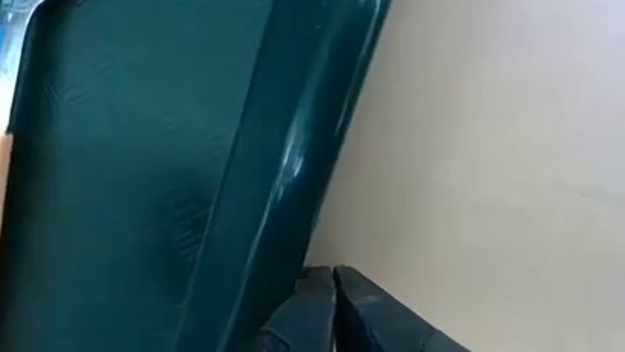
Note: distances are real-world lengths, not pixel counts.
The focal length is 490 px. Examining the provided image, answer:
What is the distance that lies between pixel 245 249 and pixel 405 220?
0.04 m

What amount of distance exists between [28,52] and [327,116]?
7.4cm

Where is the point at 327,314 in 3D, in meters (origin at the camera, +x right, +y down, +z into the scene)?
(0.002, 0.023, 0.080)

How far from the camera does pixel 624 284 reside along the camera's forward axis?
10.9 cm

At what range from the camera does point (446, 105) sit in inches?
4.27

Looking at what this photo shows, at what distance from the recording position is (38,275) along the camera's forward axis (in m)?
0.12

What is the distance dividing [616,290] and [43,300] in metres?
0.14

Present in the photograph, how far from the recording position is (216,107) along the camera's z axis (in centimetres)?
11.6

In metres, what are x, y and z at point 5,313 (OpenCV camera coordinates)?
(-0.079, 0.035, 0.122)

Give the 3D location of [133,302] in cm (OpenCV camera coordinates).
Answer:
(-4.4, 3.1, 11.9)

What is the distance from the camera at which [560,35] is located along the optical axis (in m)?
0.10

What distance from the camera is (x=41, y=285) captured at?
12.1cm

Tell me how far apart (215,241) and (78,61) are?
0.177 feet

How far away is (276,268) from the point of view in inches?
4.38

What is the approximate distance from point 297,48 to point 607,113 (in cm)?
6.7

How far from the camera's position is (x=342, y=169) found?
113mm

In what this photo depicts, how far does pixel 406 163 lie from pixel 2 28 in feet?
0.33

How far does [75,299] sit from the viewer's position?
0.12 metres
